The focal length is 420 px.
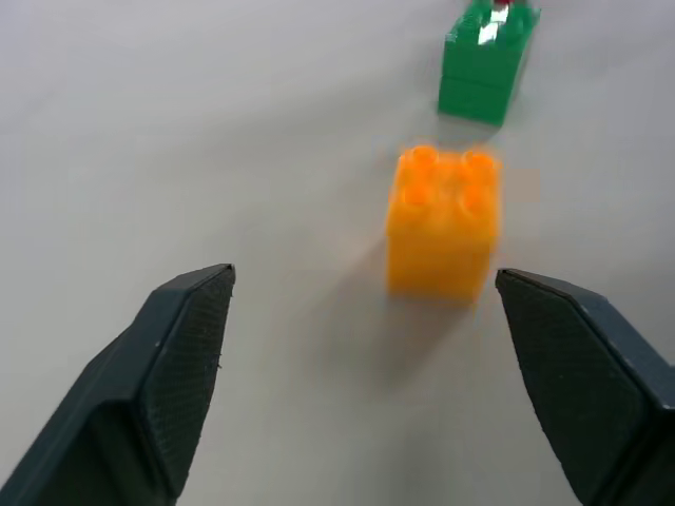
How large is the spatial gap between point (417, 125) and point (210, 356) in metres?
0.162

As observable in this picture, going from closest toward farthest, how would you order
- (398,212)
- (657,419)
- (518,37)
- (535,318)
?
(657,419) → (535,318) → (398,212) → (518,37)

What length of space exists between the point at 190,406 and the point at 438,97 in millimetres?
197

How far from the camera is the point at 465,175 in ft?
0.426

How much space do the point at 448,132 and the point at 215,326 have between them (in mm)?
157

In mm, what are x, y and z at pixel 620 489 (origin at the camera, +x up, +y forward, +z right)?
(-36, 63, 43)

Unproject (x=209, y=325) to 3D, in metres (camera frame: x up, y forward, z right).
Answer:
(-0.014, 0.083, -0.026)

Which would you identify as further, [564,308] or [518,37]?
[518,37]

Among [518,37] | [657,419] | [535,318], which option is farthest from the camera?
[518,37]

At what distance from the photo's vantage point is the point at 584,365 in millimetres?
69

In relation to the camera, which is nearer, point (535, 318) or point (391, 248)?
point (535, 318)

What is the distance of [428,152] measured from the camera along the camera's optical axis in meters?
0.137

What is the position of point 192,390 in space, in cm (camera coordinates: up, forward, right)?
(-2.4, 7.4, -2.6)

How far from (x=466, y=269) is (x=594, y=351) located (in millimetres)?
64

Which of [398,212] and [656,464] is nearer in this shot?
[656,464]

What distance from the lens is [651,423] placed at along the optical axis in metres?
0.057

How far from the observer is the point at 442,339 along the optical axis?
0.137m

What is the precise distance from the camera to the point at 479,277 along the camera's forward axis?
0.432 feet

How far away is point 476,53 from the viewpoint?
18.2 centimetres

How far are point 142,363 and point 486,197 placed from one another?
102 millimetres

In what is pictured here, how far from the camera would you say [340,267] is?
16.0 cm

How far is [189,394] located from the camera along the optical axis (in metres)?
0.072
